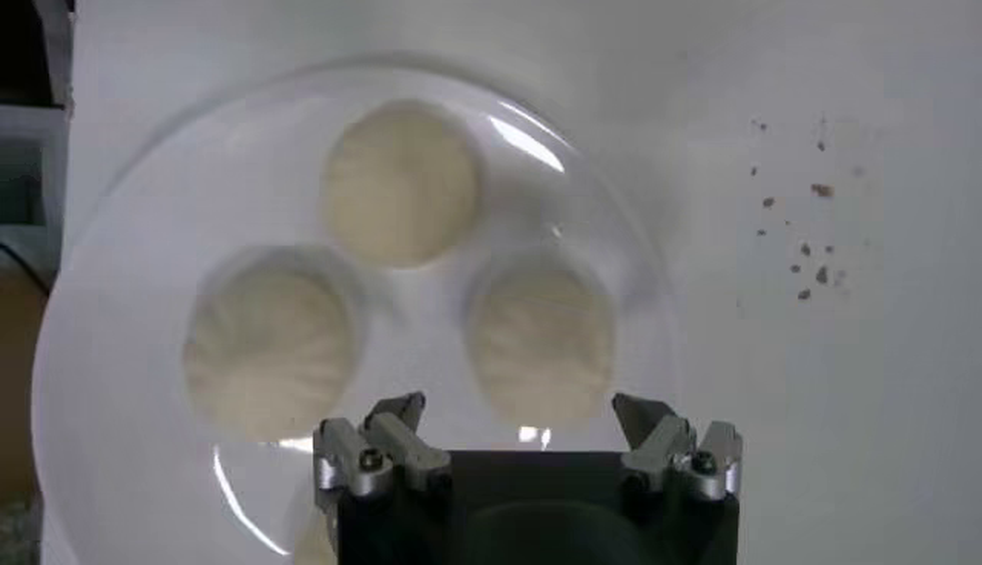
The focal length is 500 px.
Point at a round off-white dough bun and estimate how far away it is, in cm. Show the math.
Pixel: (401, 198)
Opposite edges: (332, 232), (465, 143)
Size in pixels = √((465 - 332)² + (232 - 143)²) = 160 px
True size ≈ 8.7 cm
Distance from the camera = focal length · true size / size in pixels = 500 · 8.7 / 160 = 27.2 cm
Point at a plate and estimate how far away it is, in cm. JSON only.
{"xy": [169, 493], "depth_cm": 25.4}
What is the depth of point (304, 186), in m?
0.27
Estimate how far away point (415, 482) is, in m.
0.15
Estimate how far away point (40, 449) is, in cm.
23.3
